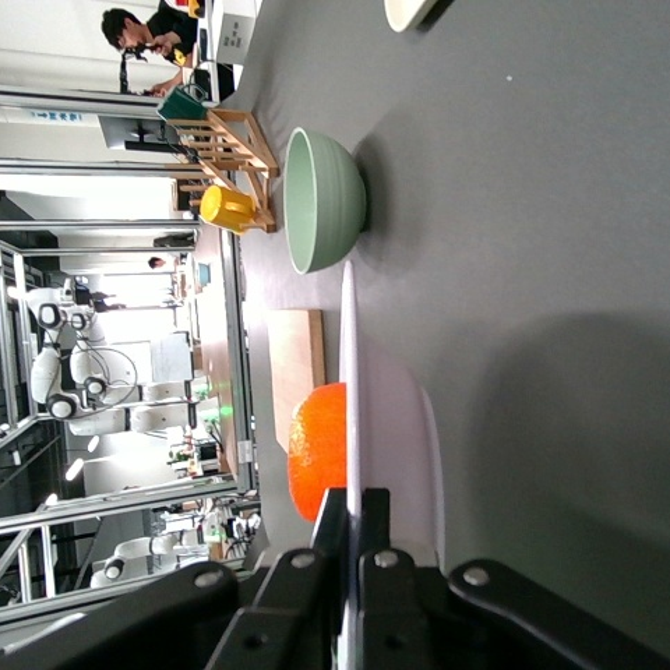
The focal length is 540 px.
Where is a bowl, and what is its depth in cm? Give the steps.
Pixel: (324, 191)
Edges: (324, 136), (324, 267)
Apparent size = 267 - 136 = 131 px
Real size ≈ 11.2 cm
Distance = focal length × real size / apparent size = 540 × 11.2 / 131 = 46.2 cm
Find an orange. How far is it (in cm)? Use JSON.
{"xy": [317, 438], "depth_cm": 20.9}
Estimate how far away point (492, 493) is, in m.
0.324
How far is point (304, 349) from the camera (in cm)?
70.2
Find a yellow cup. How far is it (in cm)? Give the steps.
Pixel: (225, 208)
Edges: (203, 200), (252, 218)
Apparent size = √((252 - 203)² + (218 - 200)²) = 52 px
Real size ≈ 9.2 cm
Distance = focal length × real size / apparent size = 540 × 9.2 / 52 = 95.5 cm
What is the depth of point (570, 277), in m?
0.250
